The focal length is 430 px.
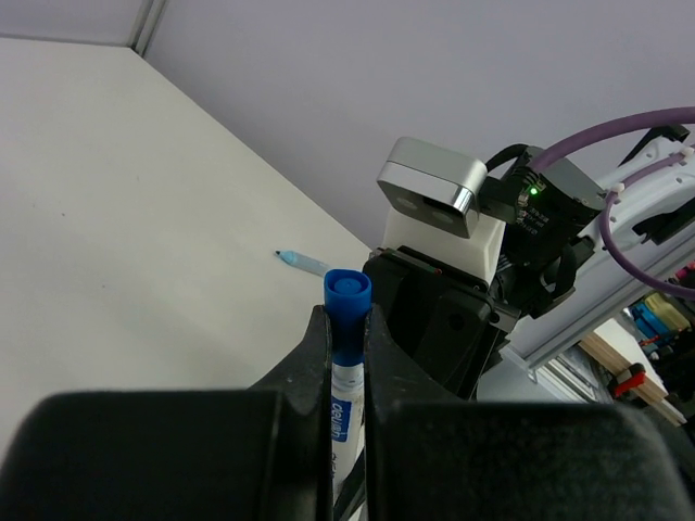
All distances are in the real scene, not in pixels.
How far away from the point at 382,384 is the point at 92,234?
0.456 m

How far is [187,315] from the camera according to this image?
0.444 meters

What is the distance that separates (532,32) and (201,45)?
1.947ft

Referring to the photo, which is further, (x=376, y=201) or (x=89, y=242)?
(x=376, y=201)

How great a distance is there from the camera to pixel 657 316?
161.61 inches

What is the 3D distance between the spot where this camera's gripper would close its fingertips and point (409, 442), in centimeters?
10.3

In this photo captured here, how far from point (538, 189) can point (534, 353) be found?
74.6cm

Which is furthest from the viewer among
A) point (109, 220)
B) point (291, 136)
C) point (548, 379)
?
point (548, 379)

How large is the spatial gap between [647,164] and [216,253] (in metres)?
0.474

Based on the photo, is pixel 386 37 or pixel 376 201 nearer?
pixel 386 37

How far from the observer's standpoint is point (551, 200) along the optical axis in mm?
230

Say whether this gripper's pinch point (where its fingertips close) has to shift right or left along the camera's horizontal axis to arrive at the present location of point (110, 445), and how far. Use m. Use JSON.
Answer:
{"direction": "left", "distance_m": 0.017}

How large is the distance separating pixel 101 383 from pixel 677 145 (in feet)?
1.823

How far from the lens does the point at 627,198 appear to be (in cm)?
36.4

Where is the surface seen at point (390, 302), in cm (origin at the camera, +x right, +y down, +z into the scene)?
(1.8, 1.9, 20.4)

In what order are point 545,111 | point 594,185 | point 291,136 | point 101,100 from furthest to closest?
point 291,136
point 545,111
point 101,100
point 594,185

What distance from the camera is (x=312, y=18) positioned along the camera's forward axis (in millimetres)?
739

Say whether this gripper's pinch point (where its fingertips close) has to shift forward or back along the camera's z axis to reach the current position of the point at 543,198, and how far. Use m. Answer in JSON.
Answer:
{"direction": "forward", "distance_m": 0.082}

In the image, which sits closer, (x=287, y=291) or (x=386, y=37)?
(x=287, y=291)

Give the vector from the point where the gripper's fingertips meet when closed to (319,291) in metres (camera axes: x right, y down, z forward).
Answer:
(-0.047, 0.024, 0.469)

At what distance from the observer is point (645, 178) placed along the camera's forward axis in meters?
0.377

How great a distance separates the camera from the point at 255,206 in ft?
2.198

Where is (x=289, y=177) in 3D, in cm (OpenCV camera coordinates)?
(-13.0, -17.3, 86.6)

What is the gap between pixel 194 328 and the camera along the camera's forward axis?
43.8 cm

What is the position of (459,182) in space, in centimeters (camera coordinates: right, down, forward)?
(4.2, -3.1, 16.8)

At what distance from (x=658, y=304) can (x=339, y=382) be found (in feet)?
16.490

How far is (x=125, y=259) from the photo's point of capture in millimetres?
443
